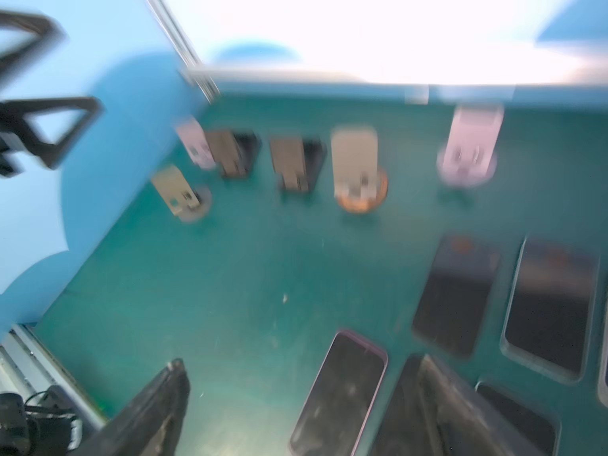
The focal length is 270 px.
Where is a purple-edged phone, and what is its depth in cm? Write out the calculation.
Location: (324, 440)
Endpoints: (308, 394), (367, 416)
Span in the image = √((367 − 308)² + (416 − 394)²) = 63 px
Physical span ≈ 7.3 cm
Distance from the camera = focal length × physical span / span in the image = 270 × 7.3 / 63 = 31.3 cm
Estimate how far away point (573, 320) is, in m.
0.30
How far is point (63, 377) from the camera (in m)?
0.46
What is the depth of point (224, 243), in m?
0.51
